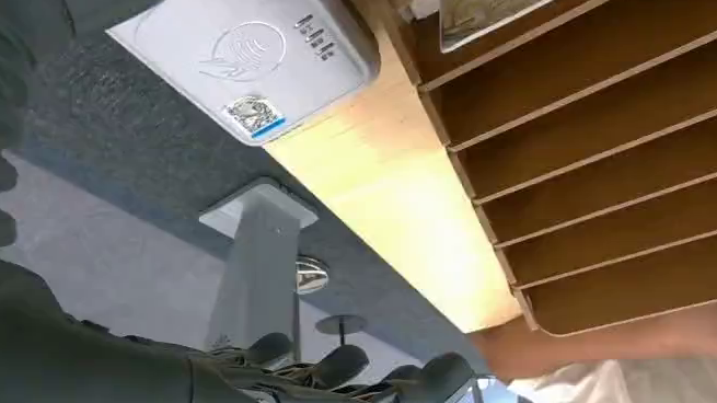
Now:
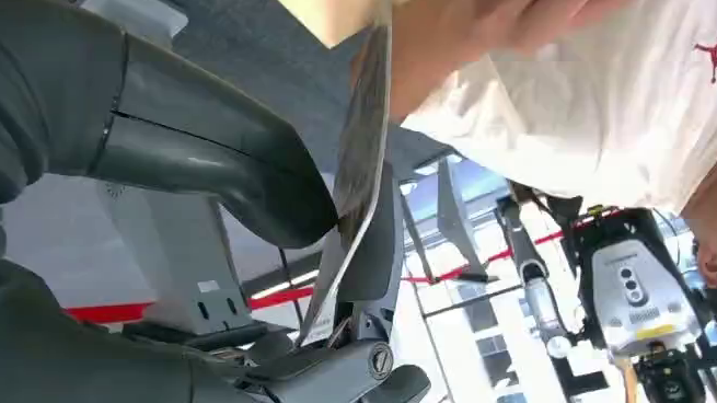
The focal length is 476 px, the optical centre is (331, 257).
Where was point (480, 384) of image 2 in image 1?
out of view
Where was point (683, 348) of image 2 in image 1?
out of view
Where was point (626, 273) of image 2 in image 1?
out of view
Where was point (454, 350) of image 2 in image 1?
out of view
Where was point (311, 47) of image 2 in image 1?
hidden
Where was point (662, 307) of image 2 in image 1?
out of view
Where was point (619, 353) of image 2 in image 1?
out of view
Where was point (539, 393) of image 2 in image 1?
out of view
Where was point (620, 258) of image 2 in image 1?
out of view
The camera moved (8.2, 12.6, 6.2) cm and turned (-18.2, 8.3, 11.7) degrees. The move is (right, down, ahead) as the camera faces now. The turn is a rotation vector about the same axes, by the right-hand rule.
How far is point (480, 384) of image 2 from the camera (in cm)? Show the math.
Same point in image 1: out of view, so can't triangulate
Depth ≈ 591.8 cm
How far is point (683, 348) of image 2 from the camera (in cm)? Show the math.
Same point in image 1: out of view, so can't triangulate
Depth ≈ 160.1 cm
